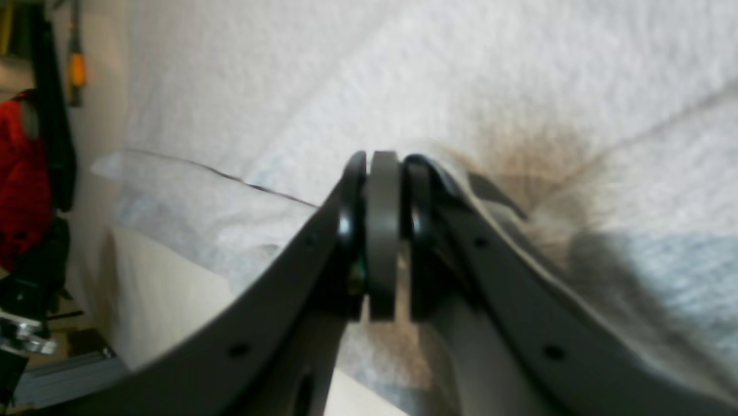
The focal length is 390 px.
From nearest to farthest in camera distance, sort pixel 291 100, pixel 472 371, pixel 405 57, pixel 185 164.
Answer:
pixel 472 371 → pixel 405 57 → pixel 291 100 → pixel 185 164

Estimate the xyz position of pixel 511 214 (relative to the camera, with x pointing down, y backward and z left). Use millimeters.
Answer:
(2, -130, -48)

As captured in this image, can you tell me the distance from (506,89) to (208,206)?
0.250 m

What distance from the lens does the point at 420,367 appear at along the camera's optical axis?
16.1 cm

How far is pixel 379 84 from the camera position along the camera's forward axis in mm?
175

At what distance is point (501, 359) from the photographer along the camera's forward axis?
60 millimetres

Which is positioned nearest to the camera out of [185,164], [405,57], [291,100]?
[405,57]

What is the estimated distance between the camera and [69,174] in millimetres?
707

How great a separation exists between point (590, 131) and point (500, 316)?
0.258 ft

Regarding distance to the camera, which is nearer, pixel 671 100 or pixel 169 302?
pixel 671 100

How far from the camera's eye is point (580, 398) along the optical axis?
0.048 meters

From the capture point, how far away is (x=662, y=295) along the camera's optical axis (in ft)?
0.327

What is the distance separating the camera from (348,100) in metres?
0.190

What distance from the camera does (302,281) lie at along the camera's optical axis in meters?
0.072

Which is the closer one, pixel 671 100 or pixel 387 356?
pixel 671 100

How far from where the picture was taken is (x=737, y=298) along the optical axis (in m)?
0.087

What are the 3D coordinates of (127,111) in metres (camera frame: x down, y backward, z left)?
(-0.109, -0.464, 0.273)

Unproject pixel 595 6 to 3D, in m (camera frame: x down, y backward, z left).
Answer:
(-0.059, -0.111, -0.067)

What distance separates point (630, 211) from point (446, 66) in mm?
83

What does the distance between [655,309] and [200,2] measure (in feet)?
1.149

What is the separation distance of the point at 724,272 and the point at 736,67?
1.95 inches

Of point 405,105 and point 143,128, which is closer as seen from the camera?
point 405,105

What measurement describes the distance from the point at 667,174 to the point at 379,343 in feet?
0.428
